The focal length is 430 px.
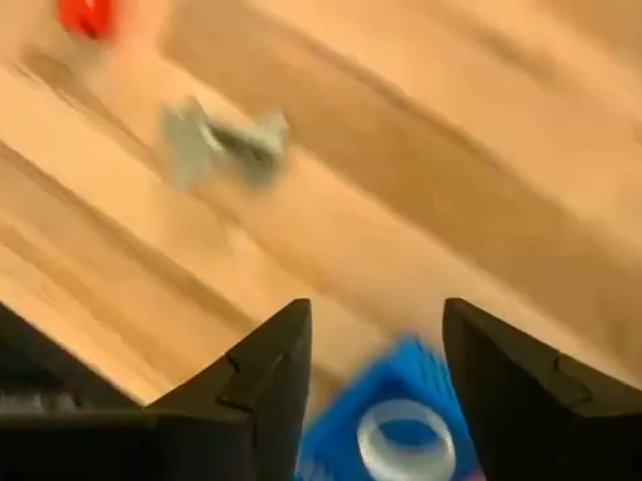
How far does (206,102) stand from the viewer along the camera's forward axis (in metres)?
0.21

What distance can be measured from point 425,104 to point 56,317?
0.804ft

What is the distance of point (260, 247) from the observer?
0.22 metres

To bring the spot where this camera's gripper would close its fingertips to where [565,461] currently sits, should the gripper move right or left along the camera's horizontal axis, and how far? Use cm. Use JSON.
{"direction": "right", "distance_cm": 1.7}

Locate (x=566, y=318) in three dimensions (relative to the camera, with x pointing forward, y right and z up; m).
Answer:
(0.187, 0.109, -0.035)

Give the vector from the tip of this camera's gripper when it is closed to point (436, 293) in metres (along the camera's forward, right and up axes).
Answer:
(0.091, 0.038, -0.006)

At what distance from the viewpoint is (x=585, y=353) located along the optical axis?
18.8 cm

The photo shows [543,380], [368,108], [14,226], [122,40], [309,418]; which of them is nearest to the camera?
[543,380]

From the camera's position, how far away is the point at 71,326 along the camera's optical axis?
0.27m

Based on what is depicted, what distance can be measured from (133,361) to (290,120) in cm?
17.2

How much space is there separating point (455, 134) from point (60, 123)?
19.9cm

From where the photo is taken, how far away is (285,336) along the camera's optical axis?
83 millimetres

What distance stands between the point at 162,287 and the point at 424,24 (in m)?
0.18

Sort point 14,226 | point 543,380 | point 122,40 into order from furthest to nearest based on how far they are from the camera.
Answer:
1. point 14,226
2. point 122,40
3. point 543,380

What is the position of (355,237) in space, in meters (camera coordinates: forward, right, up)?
(0.204, 0.016, 0.002)

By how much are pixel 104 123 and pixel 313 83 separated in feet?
0.37

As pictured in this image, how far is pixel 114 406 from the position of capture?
27.2 centimetres

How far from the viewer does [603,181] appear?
16.8cm

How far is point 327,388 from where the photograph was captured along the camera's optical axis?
23.0 centimetres

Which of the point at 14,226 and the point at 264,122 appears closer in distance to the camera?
the point at 264,122

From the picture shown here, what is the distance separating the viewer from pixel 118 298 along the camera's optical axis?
0.25m

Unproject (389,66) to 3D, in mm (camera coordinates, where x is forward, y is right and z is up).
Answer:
(180, 29, 73)

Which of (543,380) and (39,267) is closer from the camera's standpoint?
(543,380)

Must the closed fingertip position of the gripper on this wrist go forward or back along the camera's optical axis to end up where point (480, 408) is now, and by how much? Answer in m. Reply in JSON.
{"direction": "back", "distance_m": 0.026}

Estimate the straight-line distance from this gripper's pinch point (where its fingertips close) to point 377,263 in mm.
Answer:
97

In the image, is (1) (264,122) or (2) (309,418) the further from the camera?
(2) (309,418)
